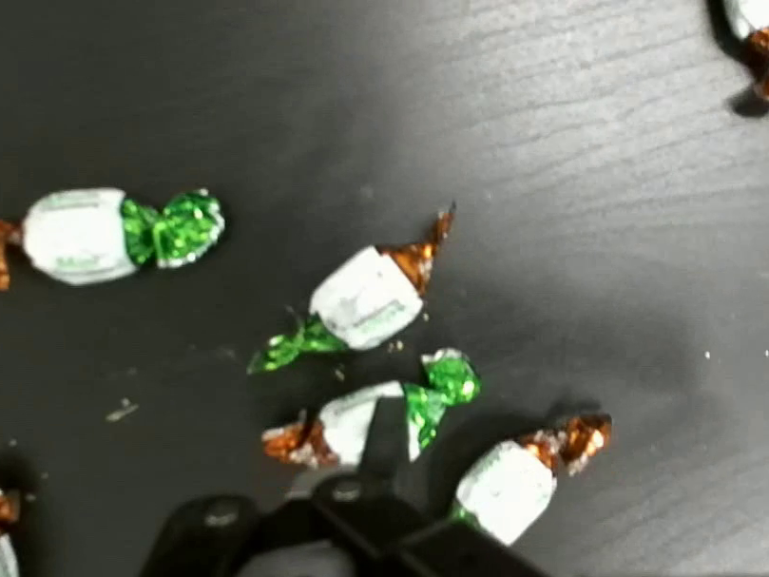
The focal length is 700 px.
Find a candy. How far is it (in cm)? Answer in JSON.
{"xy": [89, 234], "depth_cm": 16.0}
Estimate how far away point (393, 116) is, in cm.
17.4
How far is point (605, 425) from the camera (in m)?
0.183
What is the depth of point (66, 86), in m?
0.168
